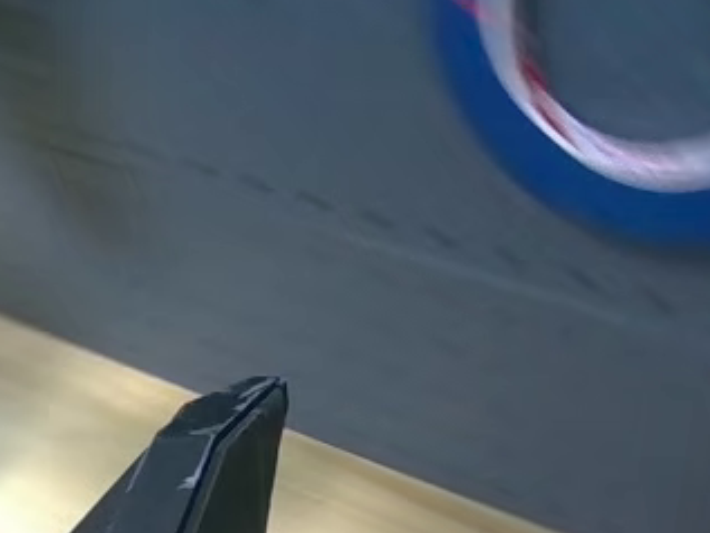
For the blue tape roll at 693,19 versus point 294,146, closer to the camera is the blue tape roll at 693,19.
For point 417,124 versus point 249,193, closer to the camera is point 417,124.
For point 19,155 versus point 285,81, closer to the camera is point 285,81.
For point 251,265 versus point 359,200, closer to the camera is point 359,200.
